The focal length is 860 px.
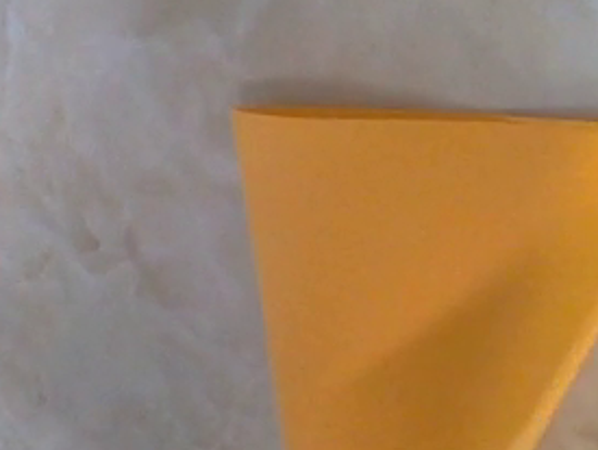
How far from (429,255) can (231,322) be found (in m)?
0.065

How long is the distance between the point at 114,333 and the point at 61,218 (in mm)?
35

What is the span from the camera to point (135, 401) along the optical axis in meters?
0.241

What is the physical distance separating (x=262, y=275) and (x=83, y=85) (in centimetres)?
6.7

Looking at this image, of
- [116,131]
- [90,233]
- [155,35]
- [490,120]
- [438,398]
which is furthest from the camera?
[90,233]

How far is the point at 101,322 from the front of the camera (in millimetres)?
240

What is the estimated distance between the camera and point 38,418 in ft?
0.969

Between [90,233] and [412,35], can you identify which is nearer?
[412,35]

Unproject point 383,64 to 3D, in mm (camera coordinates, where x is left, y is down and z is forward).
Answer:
(-14, -26, 144)

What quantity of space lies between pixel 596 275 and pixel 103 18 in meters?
0.121

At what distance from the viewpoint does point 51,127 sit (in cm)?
22.3

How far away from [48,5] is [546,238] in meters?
0.134

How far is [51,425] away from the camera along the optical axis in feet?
0.951

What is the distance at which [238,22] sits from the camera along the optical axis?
0.164 m

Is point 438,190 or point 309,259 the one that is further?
point 309,259

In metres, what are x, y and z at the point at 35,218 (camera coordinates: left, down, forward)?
(0.076, -0.002, 0.246)

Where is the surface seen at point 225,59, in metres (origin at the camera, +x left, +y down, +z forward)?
(0.015, -0.032, 0.170)

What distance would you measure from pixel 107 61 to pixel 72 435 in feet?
0.458

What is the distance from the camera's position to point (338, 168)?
15.5 cm

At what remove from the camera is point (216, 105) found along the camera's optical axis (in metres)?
0.176

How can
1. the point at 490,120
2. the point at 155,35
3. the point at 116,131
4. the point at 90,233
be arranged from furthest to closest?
the point at 90,233 > the point at 116,131 > the point at 155,35 > the point at 490,120

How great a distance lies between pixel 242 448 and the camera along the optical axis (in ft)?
0.693

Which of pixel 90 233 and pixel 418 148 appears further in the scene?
pixel 90 233
